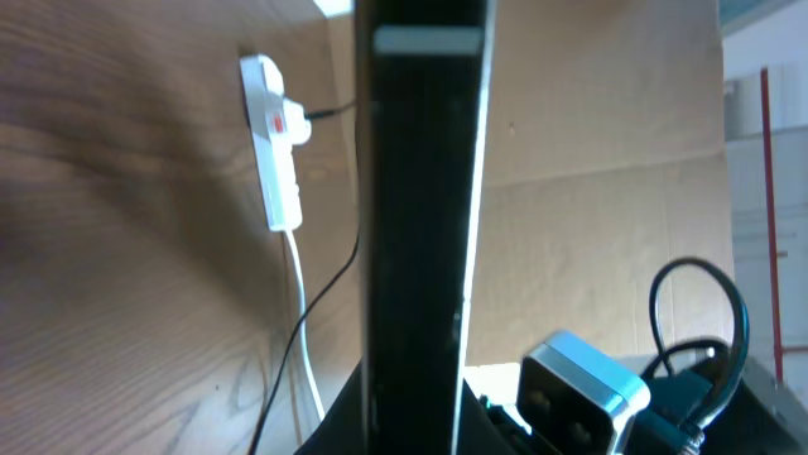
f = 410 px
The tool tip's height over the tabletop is twenty-one centimetres.
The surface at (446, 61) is twenty-three centimetres above the tabletop.
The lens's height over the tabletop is twenty-three centimetres.
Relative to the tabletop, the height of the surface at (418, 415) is twenty-two centimetres.
